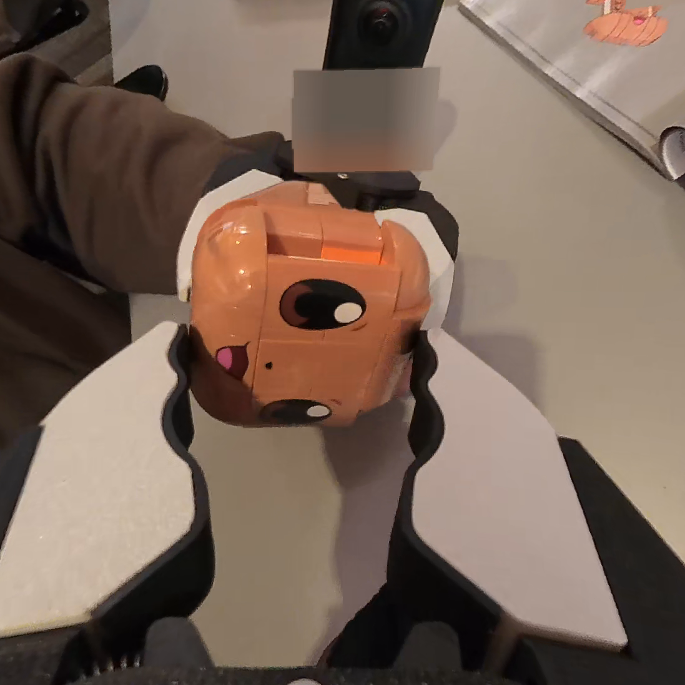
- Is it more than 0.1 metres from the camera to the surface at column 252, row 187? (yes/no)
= yes
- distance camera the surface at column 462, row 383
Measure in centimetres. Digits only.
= 10.7
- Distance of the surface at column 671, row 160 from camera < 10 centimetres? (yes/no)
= no
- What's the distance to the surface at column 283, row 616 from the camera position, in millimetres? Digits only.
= 305
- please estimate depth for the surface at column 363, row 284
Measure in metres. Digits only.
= 0.120
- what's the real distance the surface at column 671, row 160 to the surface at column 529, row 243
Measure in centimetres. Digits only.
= 7.6
